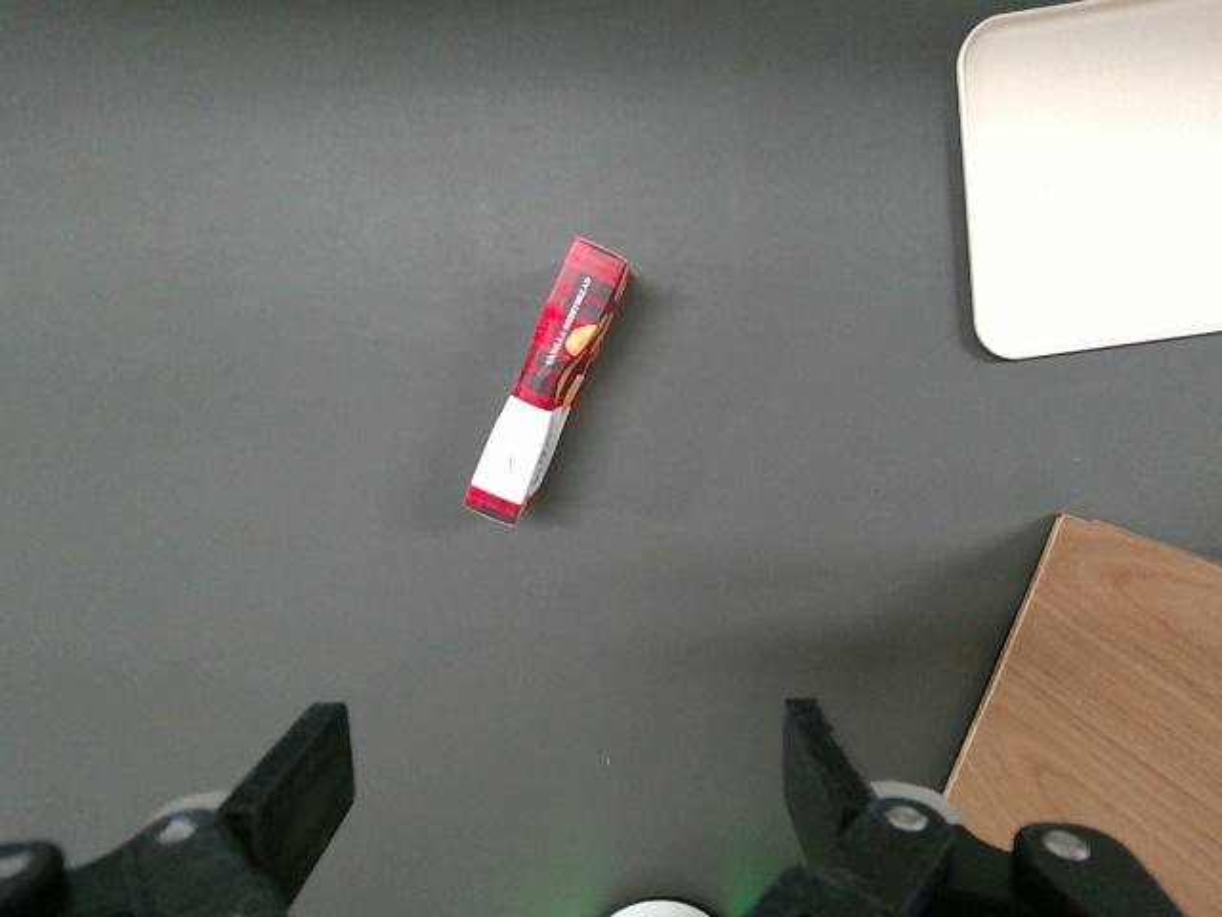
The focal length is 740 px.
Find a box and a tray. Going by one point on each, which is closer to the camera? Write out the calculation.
Box: at (550, 375), depth ~ 52.4 cm
Tray: at (1100, 190), depth ~ 59.2 cm
Compare the depths: 52.4 < 59.2
Closer to the camera: box
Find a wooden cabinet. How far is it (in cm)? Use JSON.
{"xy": [1117, 707], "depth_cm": 50.8}
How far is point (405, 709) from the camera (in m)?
0.680
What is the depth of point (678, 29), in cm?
58.6
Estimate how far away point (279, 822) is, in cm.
11.7
